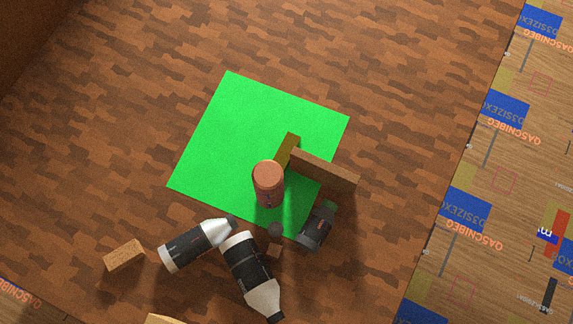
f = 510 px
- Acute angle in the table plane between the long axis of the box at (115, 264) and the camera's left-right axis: 32°
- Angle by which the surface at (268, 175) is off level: 0°
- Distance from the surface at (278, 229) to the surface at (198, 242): 14.2 cm
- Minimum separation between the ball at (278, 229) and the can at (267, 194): 2.6 cm
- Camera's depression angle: 71°
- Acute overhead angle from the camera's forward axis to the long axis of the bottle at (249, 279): 28°
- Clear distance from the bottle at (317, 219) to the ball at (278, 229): 2.6 cm
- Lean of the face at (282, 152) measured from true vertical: 90°
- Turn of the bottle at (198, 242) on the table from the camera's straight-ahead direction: 60°
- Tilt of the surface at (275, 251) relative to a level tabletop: 0°
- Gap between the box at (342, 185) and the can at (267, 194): 3.7 cm
